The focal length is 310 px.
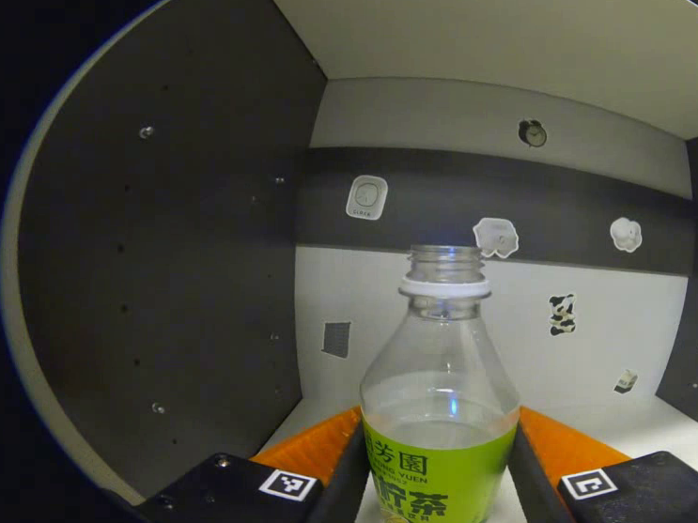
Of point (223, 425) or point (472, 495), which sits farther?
point (223, 425)

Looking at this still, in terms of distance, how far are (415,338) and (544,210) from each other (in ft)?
0.75

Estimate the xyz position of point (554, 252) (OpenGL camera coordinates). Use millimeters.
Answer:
(193, 13, -236)

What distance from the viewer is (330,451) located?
0.09 m

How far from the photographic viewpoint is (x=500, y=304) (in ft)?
0.83

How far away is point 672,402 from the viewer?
0.534 feet

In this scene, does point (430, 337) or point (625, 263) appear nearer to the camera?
point (430, 337)

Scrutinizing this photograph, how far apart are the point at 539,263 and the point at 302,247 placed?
0.23 metres

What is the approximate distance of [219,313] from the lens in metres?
0.19

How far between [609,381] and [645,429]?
9.1 centimetres

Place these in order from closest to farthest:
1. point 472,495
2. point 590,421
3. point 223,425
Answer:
point 472,495 → point 223,425 → point 590,421

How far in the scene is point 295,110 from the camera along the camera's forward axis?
9.68 inches

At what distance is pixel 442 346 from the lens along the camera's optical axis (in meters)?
0.09

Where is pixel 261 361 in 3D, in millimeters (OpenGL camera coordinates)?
(-81, -94, -242)

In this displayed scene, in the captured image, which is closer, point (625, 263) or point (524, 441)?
point (524, 441)

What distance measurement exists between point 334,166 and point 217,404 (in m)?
0.25

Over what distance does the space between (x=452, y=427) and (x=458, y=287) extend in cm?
5.3

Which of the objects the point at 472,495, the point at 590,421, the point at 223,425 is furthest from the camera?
the point at 590,421

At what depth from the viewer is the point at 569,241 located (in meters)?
0.23

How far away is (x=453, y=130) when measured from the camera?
0.26m

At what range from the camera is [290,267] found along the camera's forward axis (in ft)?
0.97

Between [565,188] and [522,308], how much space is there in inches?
5.73

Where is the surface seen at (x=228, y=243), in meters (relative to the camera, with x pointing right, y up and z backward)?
(-0.085, 0.014, -0.198)
